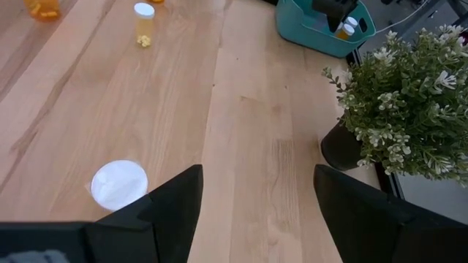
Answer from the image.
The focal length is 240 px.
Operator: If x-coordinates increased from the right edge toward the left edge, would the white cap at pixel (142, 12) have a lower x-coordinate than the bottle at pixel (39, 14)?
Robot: yes
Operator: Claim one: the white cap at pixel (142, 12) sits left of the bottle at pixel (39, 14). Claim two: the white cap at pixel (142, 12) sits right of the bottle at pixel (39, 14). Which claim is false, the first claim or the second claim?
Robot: the first claim
